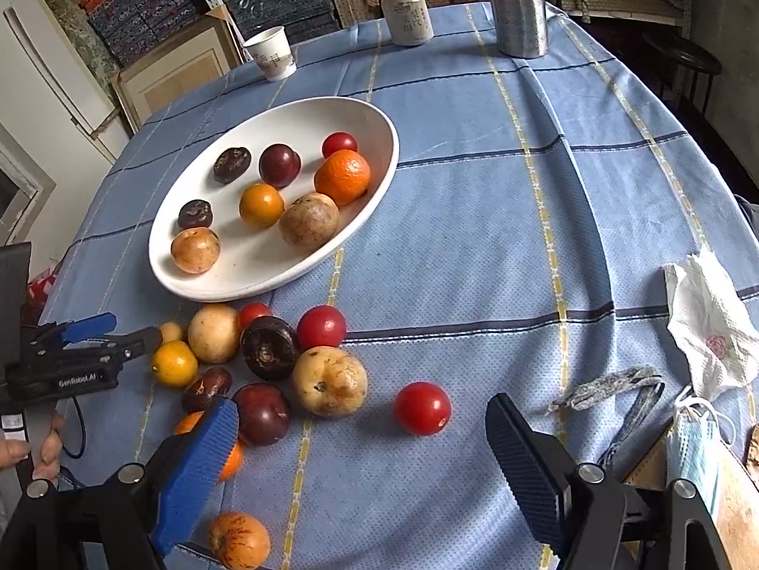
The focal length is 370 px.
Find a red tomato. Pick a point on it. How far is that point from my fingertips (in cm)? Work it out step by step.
Where the fingertips would meet: at (366, 402), depth ≈ 12.9 cm
Red tomato: at (422, 407), depth ≈ 18.1 cm
Forward = object depth − fingertip depth = 18.1 − 12.9 = 5.2 cm
Right of the fingertips ≈ 2.9 cm
Down from the fingertips ≈ 1.8 cm
Distance = √(forward² + right² + down²) = √(5.2² + 2.9² + 1.8²) = 6.2 cm
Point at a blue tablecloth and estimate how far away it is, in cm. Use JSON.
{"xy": [480, 264], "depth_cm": 24.0}
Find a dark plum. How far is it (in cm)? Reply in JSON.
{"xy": [262, 411], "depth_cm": 20.0}
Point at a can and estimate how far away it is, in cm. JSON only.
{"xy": [408, 18], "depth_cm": 40.4}
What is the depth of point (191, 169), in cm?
36.6
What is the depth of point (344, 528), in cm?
18.2
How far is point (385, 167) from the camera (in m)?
0.273
